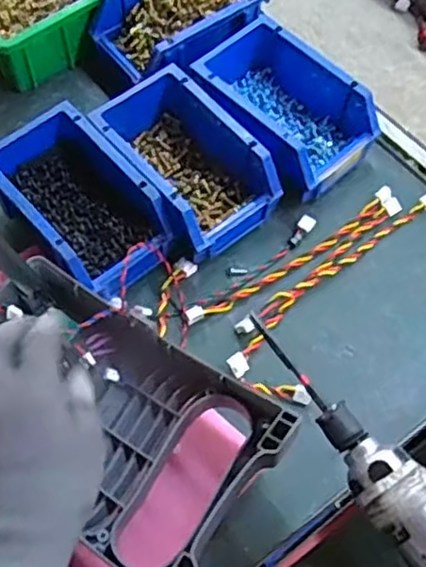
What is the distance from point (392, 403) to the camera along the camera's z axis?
1.832ft

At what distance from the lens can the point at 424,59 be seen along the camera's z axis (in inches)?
29.74

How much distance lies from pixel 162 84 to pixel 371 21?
295mm

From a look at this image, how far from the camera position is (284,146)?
590mm

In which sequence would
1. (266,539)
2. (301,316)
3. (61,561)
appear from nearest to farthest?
1. (61,561)
2. (266,539)
3. (301,316)

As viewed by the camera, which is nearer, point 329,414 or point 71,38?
point 329,414

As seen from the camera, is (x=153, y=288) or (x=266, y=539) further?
(x=153, y=288)

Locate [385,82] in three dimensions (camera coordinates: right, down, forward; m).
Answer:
(0.187, -0.218, 0.750)

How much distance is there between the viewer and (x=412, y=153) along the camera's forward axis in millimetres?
701

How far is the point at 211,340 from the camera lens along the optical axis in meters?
0.590

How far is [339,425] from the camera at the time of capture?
1.337 feet

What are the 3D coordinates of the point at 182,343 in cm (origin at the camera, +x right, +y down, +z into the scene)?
(-2.7, 5.2, 57.8)

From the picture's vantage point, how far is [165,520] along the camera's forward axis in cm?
50.5

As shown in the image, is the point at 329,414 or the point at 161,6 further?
the point at 161,6

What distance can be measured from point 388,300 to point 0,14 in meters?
0.484

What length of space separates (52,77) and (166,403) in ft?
1.266

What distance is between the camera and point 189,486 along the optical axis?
513 millimetres

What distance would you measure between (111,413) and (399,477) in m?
0.233

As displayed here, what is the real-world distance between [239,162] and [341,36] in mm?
260

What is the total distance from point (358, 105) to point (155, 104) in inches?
7.44

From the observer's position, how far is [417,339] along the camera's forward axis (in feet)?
1.937

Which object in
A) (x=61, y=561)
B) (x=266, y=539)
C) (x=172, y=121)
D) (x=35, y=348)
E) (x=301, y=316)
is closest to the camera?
(x=61, y=561)

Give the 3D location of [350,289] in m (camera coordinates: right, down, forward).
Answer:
(0.122, 0.006, 0.608)
